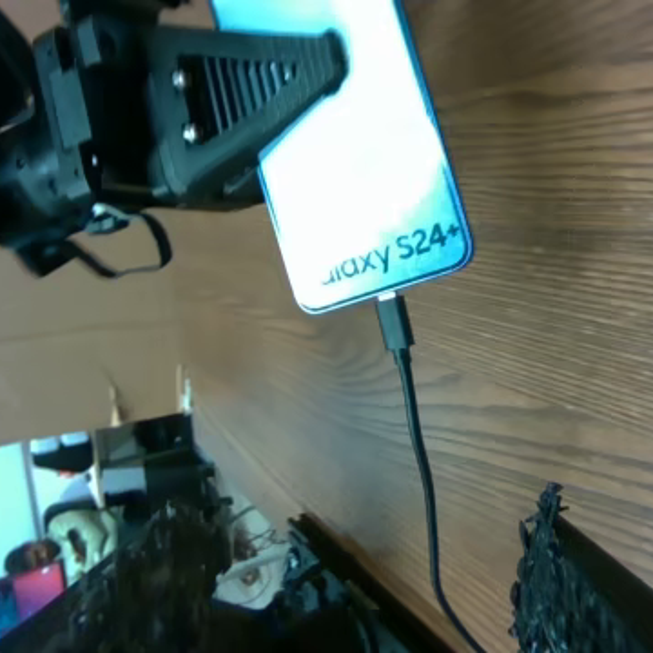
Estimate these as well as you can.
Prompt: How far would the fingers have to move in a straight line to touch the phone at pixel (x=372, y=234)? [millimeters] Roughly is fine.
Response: 146

